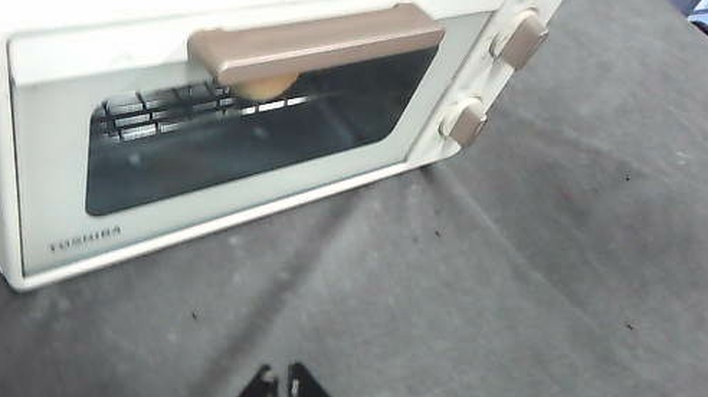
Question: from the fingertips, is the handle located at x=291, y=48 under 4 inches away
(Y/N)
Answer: N

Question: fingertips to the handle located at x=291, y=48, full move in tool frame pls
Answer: right 0.1 inches, then up 1.8 inches, then forward 7.3 inches

